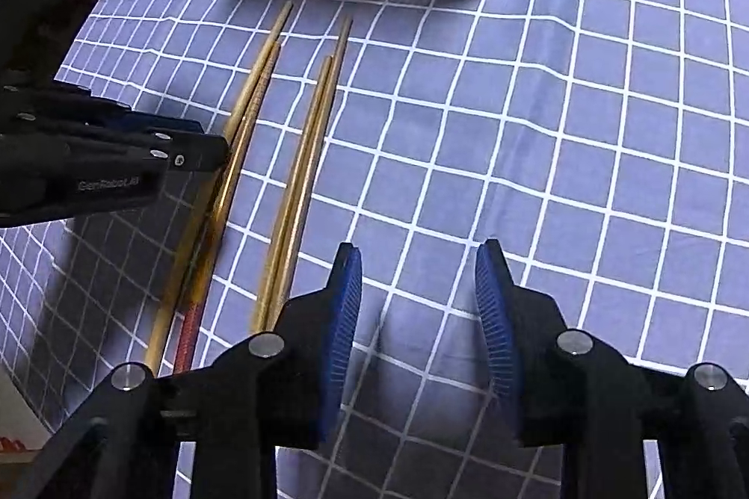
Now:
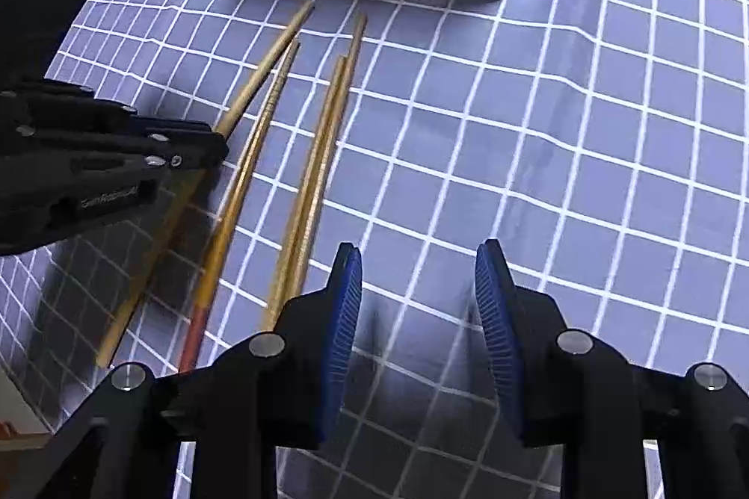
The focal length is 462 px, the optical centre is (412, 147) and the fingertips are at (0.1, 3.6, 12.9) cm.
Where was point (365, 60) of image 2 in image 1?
[351, 59]
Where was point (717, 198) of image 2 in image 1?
[704, 177]
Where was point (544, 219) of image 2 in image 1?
[527, 204]
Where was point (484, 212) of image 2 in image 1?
[467, 199]
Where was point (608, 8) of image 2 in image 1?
out of view
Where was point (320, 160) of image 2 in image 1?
[308, 155]
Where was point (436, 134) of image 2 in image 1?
[420, 126]
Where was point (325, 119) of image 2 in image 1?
[312, 116]
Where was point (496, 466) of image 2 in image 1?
[491, 459]
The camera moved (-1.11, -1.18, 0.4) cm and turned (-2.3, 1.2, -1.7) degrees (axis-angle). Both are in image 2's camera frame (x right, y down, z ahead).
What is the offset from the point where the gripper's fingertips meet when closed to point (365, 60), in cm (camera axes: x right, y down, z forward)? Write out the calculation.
Match in image 1: (351, 59)
Lens distortion: small
Without the rotation = (351, 59) rotated by (2.3, -1.2, 1.7) degrees = (344, 37)
Shift in y = 37 - 60 = -23 px
Pixels from centre = 37 - 147 = -110 px
Depth = (focal length * move down - pixels from centre * move ahead) / shift = (462 * (-1.18) - (-110) * 0.4) / (-23) = (-545.16 - (-44)) / (-23) = -501.16 / (-23) = 21.8 cm
Right of the camera = (x - centre x) * depth / focal length = (365 - 412) * 21.8 / 462 = -2.2 cm
Down from the camera = (y - centre y) * depth / focal length = (60 - 147) * 21.8 / 462 = -4.1 cm
From the fingertips = (right, down, depth) - fingertips = (-2.2, -4.1, 21.8) - (0.1, 3.6, 12.9) = (-2.3, -7.7, 8.9) cm
Is that point where the fingertips would close? no
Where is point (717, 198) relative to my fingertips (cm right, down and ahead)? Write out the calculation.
Match in image 1: (704, 177)
Lens distortion: too large to triangulate
Depth by eye: about 16.4 cm
Right of the camera: about 13.0 cm
Down from the camera: about 2.2 cm
From the fingertips = (right, down, depth) - fingertips = (13.0, 2.2, 16.4) - (0.1, 3.6, 12.9) = (12.9, -1.4, 3.5) cm
Is that point where the fingertips would close? no
